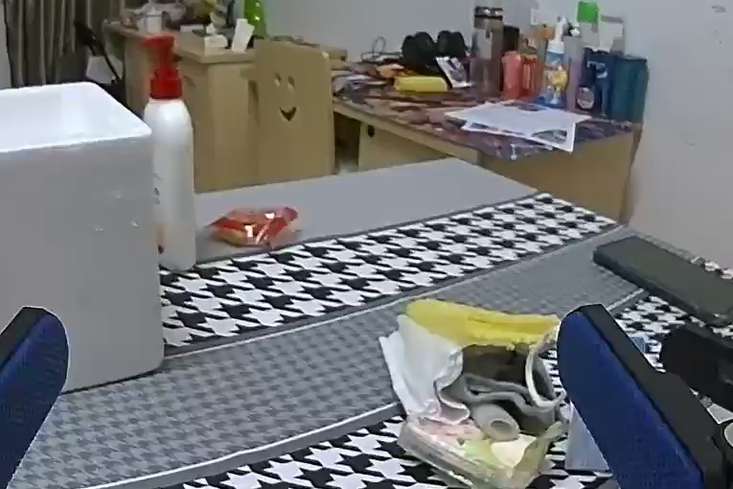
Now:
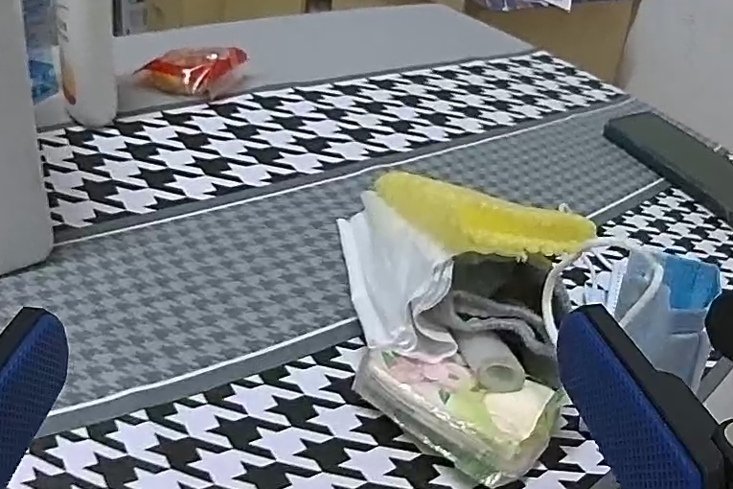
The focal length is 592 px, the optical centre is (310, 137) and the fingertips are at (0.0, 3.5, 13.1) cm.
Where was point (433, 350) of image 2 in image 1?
[452, 415]
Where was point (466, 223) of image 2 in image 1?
[470, 327]
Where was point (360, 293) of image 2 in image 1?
[399, 384]
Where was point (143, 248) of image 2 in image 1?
[233, 361]
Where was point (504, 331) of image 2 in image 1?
[502, 400]
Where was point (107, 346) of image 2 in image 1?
[215, 426]
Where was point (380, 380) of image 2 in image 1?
[416, 434]
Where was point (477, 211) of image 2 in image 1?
[481, 320]
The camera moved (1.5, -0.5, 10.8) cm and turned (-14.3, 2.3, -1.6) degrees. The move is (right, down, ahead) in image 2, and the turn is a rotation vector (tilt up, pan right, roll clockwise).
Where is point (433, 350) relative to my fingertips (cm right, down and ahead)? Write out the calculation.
In image 1: (452, 415)
Lens distortion: too large to triangulate
Depth ≈ 21.6 cm
Right of the camera ≈ 4.8 cm
Down from the camera ≈ 8.3 cm
From the fingertips = (right, down, depth) - fingertips = (4.8, 8.3, 21.6) - (0.0, 3.5, 13.1) = (4.8, 4.8, 8.5) cm
Is that point where the fingertips would close? no
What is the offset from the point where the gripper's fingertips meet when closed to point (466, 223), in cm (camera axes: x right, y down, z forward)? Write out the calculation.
In image 1: (470, 327)
Lens distortion: too large to triangulate
Depth ≈ 20.4 cm
Right of the camera ≈ 5.5 cm
Down from the camera ≈ 3.1 cm
From the fingertips = (right, down, depth) - fingertips = (5.5, 3.1, 20.4) - (0.0, 3.5, 13.1) = (5.5, -0.4, 7.3) cm
Is that point where the fingertips would close? no
